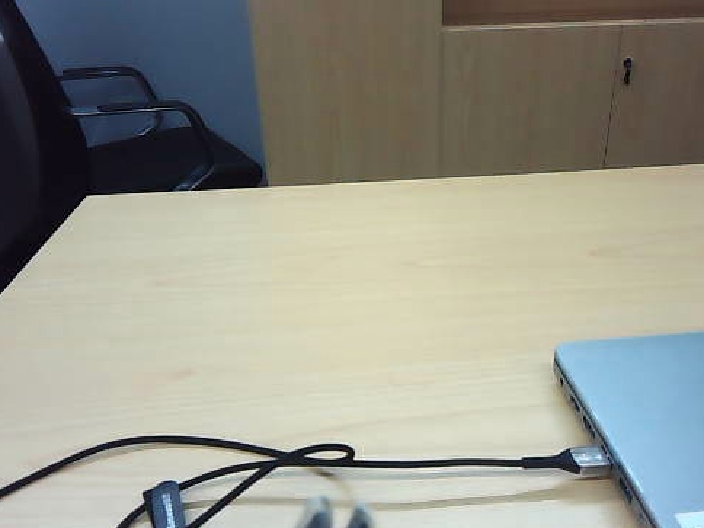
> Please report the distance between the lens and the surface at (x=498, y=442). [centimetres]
~34.1 cm
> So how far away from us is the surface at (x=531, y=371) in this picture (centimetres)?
~39.5 cm
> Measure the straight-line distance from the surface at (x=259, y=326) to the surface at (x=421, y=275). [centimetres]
~13.6 cm
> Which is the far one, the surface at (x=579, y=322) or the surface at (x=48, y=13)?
The surface at (x=48, y=13)
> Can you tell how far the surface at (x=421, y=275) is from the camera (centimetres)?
~52.0 cm
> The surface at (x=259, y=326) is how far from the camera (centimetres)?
~46.3 cm
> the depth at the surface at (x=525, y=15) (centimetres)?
~208.6 cm
